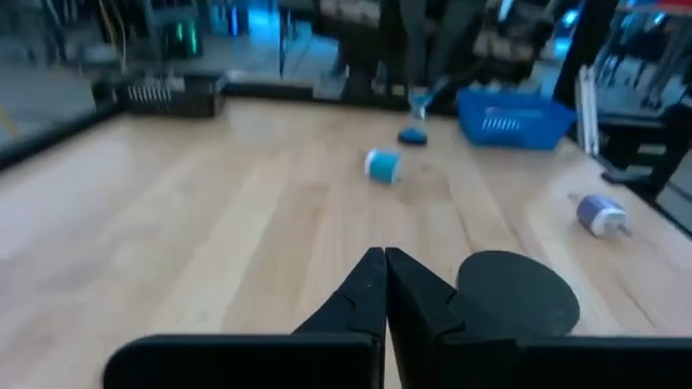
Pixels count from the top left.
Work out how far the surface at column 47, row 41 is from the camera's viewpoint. 134.4 inches
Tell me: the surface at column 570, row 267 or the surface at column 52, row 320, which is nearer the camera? The surface at column 52, row 320
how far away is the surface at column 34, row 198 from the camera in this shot 13.3 inches
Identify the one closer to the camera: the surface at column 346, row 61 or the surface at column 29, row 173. The surface at column 29, row 173
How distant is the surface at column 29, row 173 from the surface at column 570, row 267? 21.7 inches
